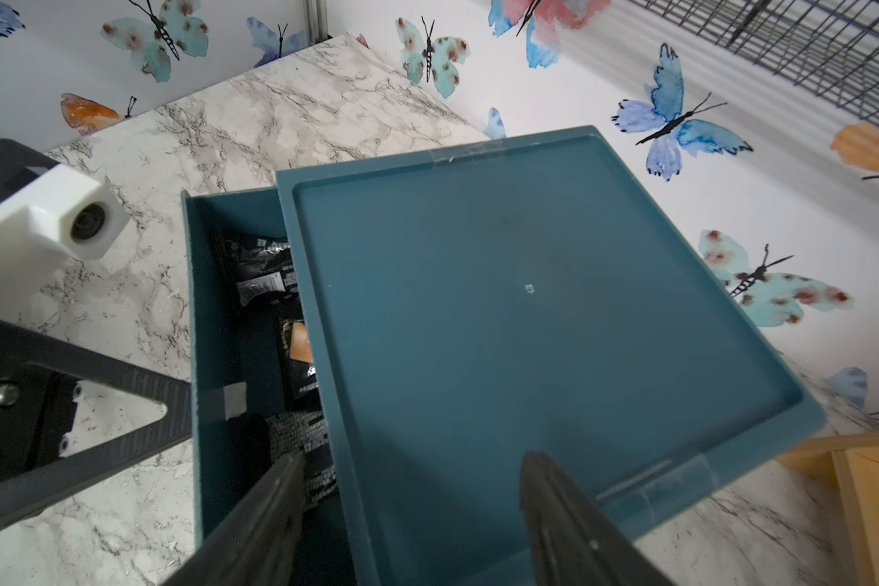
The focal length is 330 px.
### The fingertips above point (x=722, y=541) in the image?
yes

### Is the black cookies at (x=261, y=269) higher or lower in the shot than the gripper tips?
higher

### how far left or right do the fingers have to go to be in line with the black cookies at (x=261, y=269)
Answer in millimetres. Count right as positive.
-88

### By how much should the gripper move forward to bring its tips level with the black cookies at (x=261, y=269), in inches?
4.7

